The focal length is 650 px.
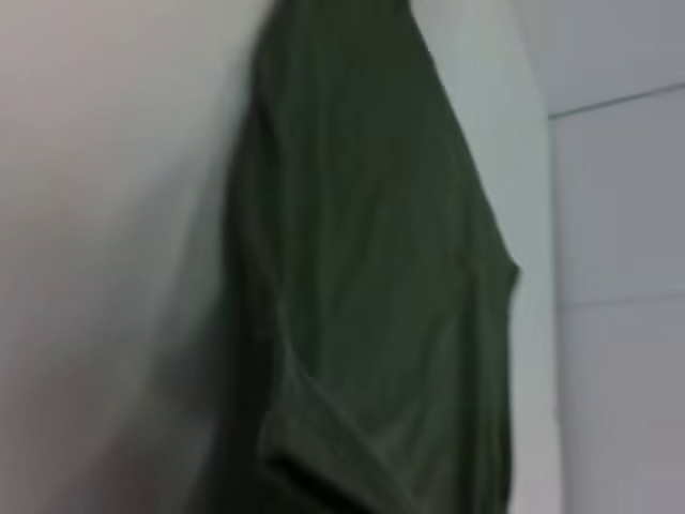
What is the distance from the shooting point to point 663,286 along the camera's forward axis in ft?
3.25

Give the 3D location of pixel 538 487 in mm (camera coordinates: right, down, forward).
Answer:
(238, 265, 767)

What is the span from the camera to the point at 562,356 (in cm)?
101.4

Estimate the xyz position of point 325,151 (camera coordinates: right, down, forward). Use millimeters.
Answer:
(-5, -66, 394)

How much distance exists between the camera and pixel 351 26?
45.9 centimetres

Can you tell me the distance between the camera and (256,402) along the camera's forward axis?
29.0 centimetres

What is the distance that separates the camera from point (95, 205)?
9.38 inches

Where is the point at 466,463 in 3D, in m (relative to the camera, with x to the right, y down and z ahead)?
(0.108, 0.167, 0.541)

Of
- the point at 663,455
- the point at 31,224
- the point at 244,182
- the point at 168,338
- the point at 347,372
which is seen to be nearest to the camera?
the point at 31,224

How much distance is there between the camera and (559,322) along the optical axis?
1.04 metres

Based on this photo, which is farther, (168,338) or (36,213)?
(168,338)

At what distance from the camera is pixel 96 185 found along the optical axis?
24.0 centimetres

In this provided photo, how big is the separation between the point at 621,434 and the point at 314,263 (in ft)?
2.43

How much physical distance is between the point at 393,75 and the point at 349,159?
0.13m

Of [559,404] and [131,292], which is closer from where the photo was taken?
[131,292]

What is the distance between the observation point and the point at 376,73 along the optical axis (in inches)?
19.24

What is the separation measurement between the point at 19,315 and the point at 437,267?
394 millimetres

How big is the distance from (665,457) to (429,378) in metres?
0.56

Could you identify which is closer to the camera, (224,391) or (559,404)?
(224,391)

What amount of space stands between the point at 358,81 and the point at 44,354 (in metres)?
0.31

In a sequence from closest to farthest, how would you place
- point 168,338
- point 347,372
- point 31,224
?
point 31,224 < point 168,338 < point 347,372

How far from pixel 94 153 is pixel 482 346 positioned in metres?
0.46

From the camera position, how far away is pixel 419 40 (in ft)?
1.92
